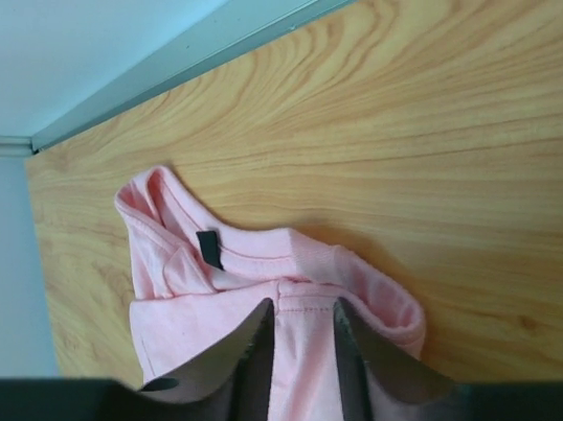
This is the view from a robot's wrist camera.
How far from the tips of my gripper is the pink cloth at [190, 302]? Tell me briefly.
The pink cloth at [190, 302] lies roughly 9.7 cm from the fingertips.
